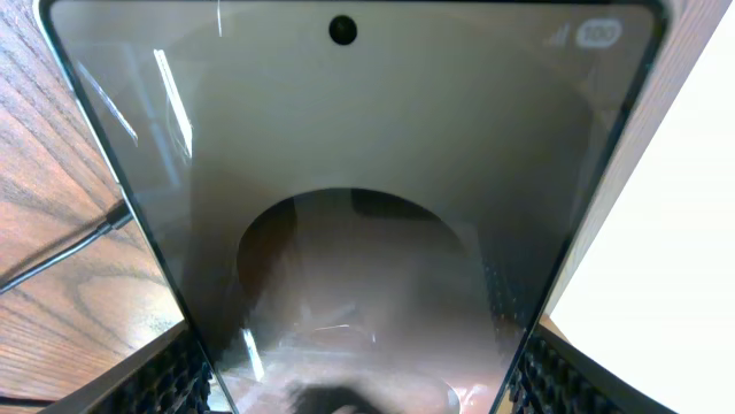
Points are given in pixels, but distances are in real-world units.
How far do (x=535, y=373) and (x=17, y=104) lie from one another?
8.87 inches

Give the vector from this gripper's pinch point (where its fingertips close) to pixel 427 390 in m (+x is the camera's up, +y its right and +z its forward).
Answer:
(-0.012, 0.015, -0.001)

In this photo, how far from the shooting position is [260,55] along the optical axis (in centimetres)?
6.2

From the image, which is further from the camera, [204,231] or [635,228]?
[635,228]

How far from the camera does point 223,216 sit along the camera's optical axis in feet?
0.245

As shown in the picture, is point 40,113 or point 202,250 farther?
point 40,113

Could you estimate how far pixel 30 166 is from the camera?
0.604ft

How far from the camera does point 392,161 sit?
0.068 metres

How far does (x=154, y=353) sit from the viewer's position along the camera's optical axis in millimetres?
73

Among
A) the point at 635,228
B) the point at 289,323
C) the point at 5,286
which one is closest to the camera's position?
the point at 289,323

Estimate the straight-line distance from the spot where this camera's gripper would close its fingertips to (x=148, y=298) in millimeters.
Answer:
259

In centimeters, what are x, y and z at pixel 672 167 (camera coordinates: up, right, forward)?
(5.0, 37.7, 46.1)

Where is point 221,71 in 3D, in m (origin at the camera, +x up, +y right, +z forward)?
(0.023, -0.025, 0.063)

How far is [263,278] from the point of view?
81 millimetres

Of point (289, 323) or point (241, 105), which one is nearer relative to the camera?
point (241, 105)

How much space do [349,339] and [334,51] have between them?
0.063 m

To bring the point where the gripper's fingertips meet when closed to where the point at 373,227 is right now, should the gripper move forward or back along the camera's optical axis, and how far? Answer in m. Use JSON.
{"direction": "back", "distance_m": 0.020}

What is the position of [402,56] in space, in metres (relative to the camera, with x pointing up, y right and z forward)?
(0.024, 0.005, 0.060)

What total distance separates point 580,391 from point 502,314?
0.022 m

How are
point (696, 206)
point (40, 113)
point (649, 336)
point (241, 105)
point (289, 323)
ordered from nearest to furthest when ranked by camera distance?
1. point (241, 105)
2. point (289, 323)
3. point (40, 113)
4. point (696, 206)
5. point (649, 336)

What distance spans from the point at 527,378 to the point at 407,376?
0.028 metres

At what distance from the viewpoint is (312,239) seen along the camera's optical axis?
77 mm

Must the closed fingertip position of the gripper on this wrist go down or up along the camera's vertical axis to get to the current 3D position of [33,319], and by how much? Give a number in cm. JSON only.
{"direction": "down", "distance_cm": 4.3}

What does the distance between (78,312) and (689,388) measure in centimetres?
82.7

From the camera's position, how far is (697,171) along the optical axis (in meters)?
0.434

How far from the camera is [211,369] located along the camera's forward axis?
90mm

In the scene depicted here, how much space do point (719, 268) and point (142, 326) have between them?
645 millimetres
